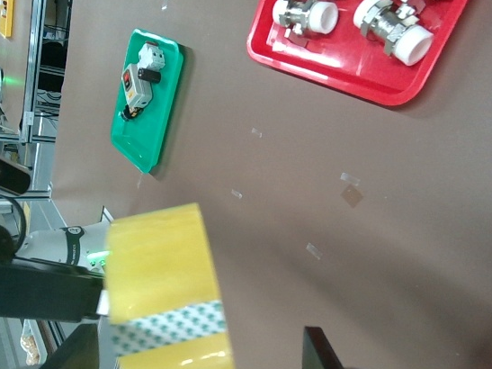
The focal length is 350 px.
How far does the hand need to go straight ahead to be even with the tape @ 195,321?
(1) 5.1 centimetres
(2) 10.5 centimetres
(1)
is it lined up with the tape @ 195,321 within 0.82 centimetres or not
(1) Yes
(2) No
(2)
